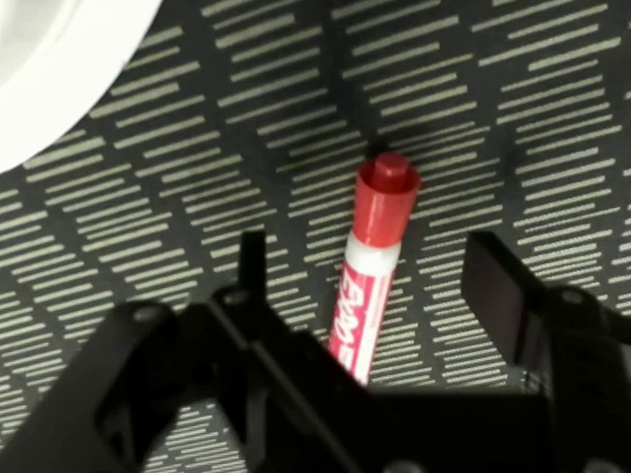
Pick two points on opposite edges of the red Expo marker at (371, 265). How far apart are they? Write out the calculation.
True size ≈ 1.6 cm
Edge pixels: (344, 258), (394, 271)
Apparent size = √((394 − 344)² + (271 − 258)²) = 52 px
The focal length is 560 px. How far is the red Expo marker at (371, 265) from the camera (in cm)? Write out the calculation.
Distance from the camera = focal length × true size / apparent size = 560 × 1.6 / 52 = 17.2 cm
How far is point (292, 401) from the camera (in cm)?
8.6
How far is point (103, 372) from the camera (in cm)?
9.7
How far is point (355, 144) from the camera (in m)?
0.163
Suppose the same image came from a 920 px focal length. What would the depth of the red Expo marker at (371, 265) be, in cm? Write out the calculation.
Distance from the camera = focal length × true size / apparent size = 920 × 1.6 / 52 = 28.3 cm
